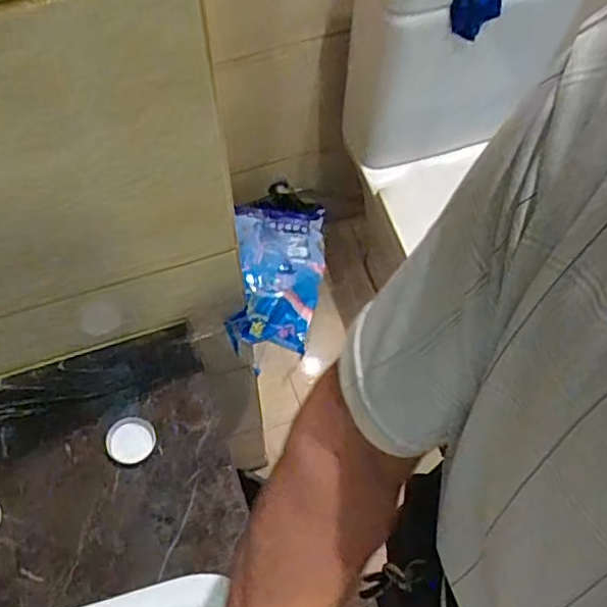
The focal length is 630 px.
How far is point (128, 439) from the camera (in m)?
0.778
